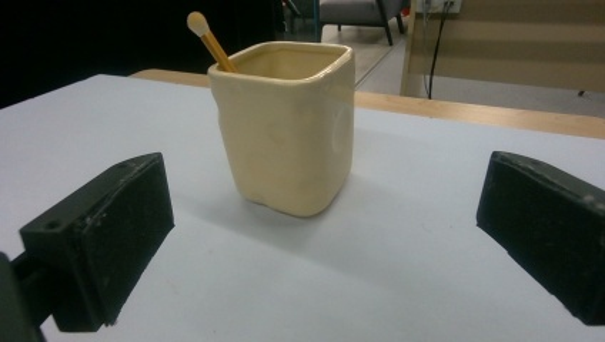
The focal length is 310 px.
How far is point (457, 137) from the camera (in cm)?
32.1
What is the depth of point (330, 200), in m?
0.240
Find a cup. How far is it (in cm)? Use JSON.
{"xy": [288, 143], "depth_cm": 19.9}
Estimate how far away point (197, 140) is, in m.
0.358
